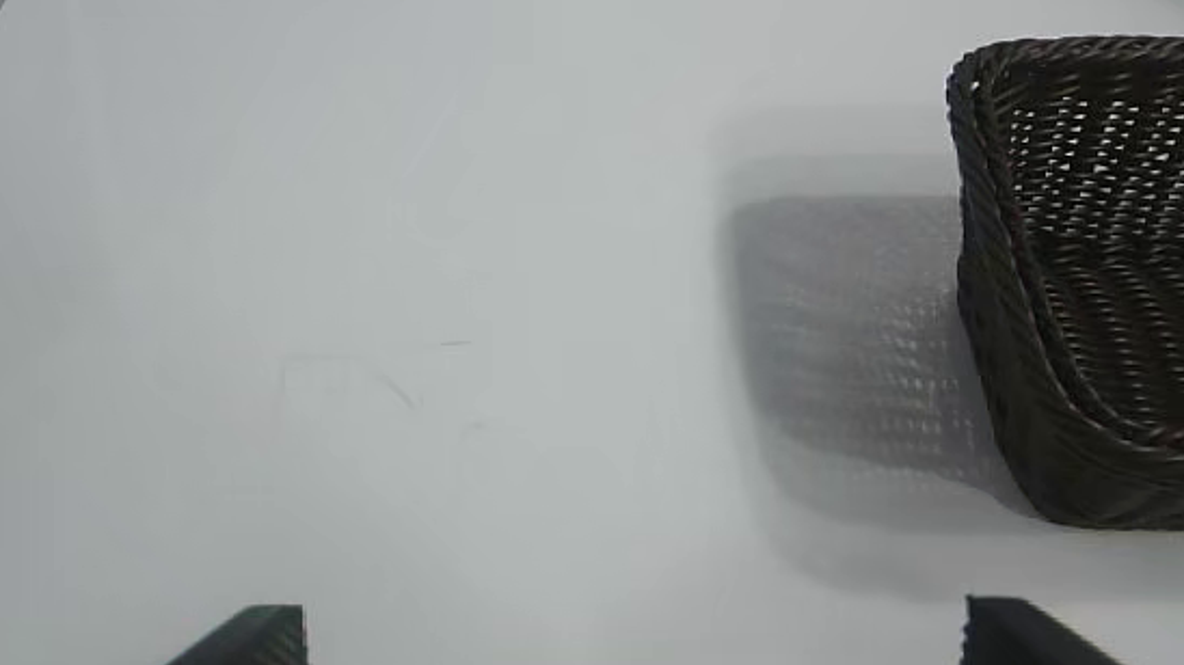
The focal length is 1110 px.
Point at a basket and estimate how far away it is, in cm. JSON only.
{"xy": [1141, 260], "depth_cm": 49.3}
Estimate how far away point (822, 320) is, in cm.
47.3
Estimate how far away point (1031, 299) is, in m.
0.365
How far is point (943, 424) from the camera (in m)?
0.441
